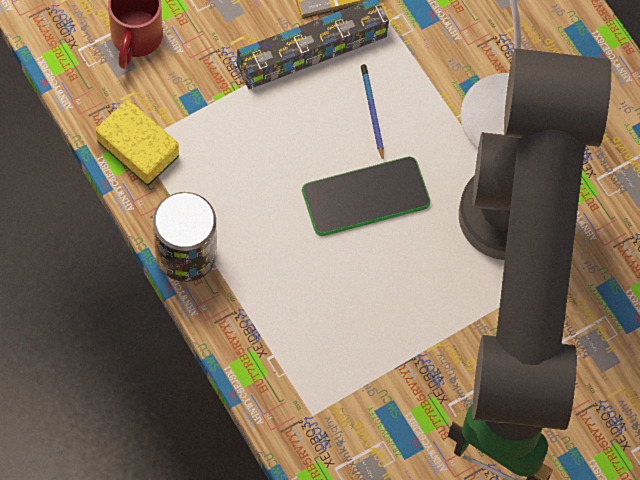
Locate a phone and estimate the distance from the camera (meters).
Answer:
[365,196], 2.808 meters

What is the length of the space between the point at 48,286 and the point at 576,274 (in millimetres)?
1096

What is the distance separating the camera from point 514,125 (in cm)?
229.1

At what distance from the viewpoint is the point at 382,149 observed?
2.834 meters

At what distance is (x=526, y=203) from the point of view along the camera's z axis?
231.3 centimetres

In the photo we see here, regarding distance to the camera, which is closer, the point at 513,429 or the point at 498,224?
the point at 513,429

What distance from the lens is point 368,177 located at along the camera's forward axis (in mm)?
2818

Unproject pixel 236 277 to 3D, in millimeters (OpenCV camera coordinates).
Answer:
(-100, 45, 2771)

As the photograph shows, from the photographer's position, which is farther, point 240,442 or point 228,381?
point 240,442

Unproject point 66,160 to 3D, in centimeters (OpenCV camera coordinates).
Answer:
(-40.5, -12.7, 368.5)

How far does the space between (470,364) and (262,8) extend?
0.533 meters

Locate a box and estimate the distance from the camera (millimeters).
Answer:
(312,43), 2842 millimeters

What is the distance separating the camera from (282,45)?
9.314 feet

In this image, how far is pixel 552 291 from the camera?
2328 mm

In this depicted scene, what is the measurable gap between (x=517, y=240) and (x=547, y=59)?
0.185m

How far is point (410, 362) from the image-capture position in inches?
107.87

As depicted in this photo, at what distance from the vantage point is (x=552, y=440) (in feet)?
8.894

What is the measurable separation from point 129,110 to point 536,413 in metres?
0.727

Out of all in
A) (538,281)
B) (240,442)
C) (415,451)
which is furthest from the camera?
(240,442)
